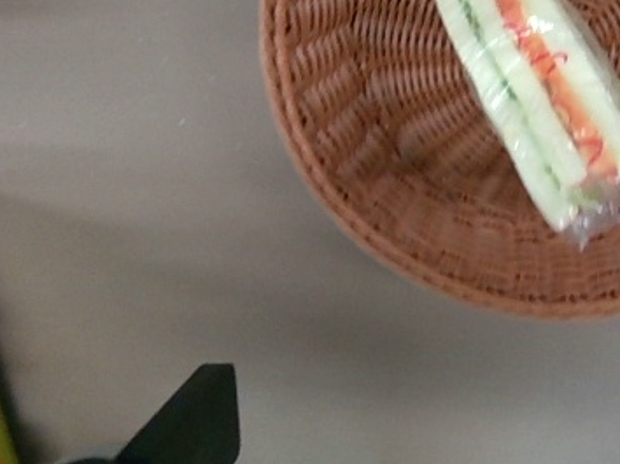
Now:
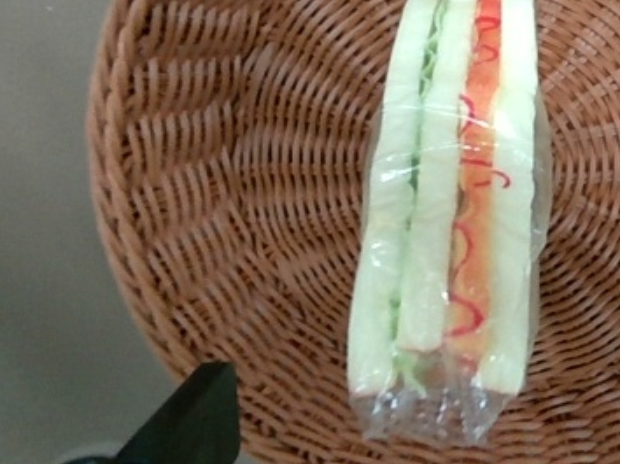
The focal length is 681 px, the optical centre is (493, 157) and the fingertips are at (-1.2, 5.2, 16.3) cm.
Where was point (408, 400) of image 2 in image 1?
[592, 214]
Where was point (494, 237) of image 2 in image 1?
[577, 94]
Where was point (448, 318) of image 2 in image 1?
[582, 156]
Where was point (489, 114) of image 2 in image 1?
[527, 23]
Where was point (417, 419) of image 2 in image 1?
[600, 221]
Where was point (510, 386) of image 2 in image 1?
out of view
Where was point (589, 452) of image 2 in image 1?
out of view
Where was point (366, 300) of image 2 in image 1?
[531, 176]
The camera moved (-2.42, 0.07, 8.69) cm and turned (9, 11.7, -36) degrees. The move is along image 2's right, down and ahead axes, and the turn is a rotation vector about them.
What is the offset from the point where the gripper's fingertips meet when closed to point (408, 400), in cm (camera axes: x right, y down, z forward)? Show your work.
Match in image 1: (592, 214)
Lens distortion: small
Without the rotation = (592, 214) rotated by (-9, -11.7, 36) degrees = (375, 323)
Shift in y = 323 − 400 = -77 px
Pixels from centre = 323 − 157 = 166 px
Depth = (focal length × move down − pixels from centre × move ahead) / shift = (681 × 0.07 − 166 × 8.69) / (-77) = (47.67 − 1442.54) / (-77) = -1394.87 / (-77) = 18.1 cm
Right of the camera = (x − centre x) × depth / focal length = (408 − 493) × 18.1 / 681 = -2.3 cm
Down from the camera = (y − centre y) × depth / focal length = (400 − 157) × 18.1 / 681 = 6.5 cm
Offset = (right, down, depth) − fingertips = (-2.3, 6.5, 18.1) − (-1.2, 5.2, 16.3) = (-1.1, 1.3, 1.8) cm
Between the fingers? no
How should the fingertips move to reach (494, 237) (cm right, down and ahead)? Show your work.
Match in image 1: (577, 94)
Lens distortion: small
Without the rotation = (577, 94) rotated by (-9, -11.7, 36) degrees = (434, 213)
Shift in x = 434 − 494 = -60 px
Pixels from centre = 434 − 493 = -59 px
Depth = (focal length × move right − pixels from centre × move ahead) / shift = (681 × (-2.42) − (-59) × 8.69) / (-60) = (-1648.02 − (-512.71)) / (-60) = -1135.31 / (-60) = 18.9 cm
Right of the camera = (x − centre x) × depth / focal length = (494 − 493) × 18.9 / 681 = 0.0 cm
Down from the camera = (y − centre y) × depth / focal length = (237 − 157) × 18.9 / 681 = 2.2 cm
Offset = (right, down, depth) − fingertips = (0.0, 2.2, 18.9) − (-1.2, 5.2, 16.3) = (1.2, -3.0, 2.6) cm
Between the fingers? no
